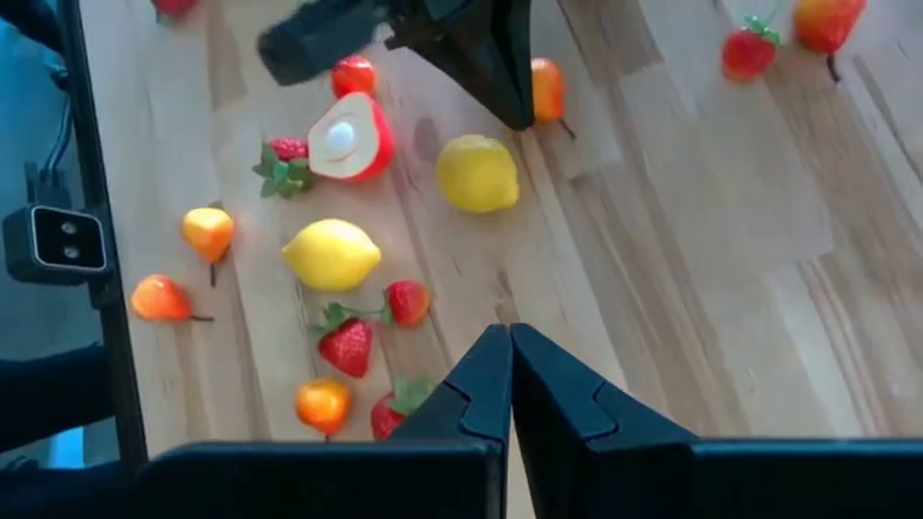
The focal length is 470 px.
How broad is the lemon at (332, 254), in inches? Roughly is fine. 2 in
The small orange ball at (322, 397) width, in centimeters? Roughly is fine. 3 cm
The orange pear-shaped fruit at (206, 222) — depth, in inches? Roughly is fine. 12 in
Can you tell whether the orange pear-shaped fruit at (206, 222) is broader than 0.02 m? Yes
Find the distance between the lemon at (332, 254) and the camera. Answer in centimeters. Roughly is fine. 27 cm
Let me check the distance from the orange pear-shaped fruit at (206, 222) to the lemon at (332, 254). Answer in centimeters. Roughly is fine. 10 cm
